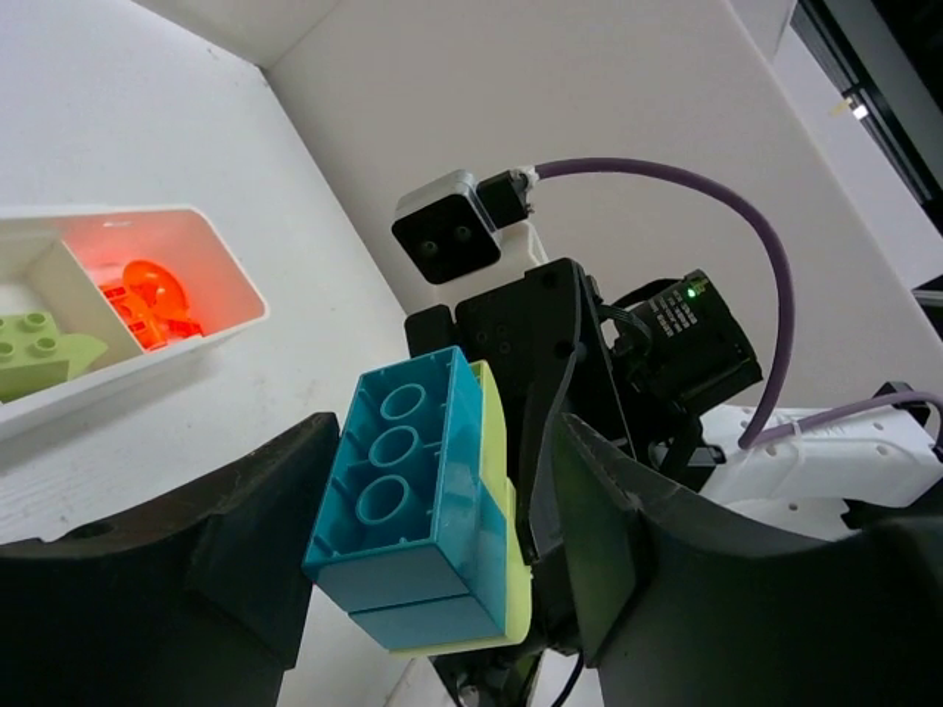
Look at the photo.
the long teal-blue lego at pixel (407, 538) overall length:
7 centimetres
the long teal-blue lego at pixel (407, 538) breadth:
4 centimetres
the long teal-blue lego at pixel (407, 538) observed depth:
12 centimetres
